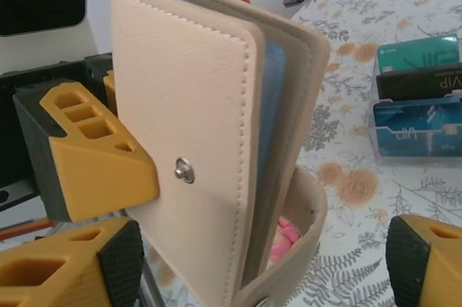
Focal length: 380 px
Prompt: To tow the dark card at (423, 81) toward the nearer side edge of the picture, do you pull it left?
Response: no

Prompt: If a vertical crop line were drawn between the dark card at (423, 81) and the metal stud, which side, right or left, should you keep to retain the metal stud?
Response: left

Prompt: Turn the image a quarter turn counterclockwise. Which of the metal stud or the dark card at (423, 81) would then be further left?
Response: the dark card

